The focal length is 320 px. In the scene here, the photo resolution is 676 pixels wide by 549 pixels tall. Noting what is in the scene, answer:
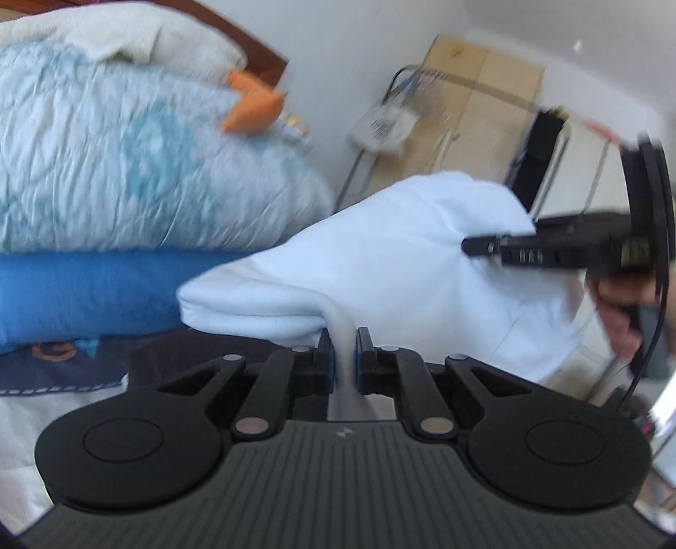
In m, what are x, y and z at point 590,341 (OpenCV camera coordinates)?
(1.516, 0.484, 1.439)

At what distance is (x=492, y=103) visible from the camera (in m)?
1.606

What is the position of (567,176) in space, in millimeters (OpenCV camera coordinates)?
(1267, -482, 1403)

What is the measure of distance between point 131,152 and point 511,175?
1.817 meters

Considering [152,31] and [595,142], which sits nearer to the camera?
[152,31]

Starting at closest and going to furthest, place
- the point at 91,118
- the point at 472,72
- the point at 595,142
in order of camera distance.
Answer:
the point at 91,118
the point at 595,142
the point at 472,72

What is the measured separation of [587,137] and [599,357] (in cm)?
134.0

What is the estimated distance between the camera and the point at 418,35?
148.6cm

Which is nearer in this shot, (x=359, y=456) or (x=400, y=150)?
(x=359, y=456)

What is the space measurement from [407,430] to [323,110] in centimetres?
145.9

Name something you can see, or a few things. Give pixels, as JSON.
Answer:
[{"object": "white garment", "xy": [380, 270]}]

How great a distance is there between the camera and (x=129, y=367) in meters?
0.235

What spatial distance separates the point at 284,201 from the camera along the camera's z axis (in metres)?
0.410

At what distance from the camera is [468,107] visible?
1674 mm

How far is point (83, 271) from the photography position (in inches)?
9.98

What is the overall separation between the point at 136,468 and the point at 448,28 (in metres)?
2.452

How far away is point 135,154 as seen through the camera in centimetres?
24.6

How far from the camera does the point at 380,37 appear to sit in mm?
1287
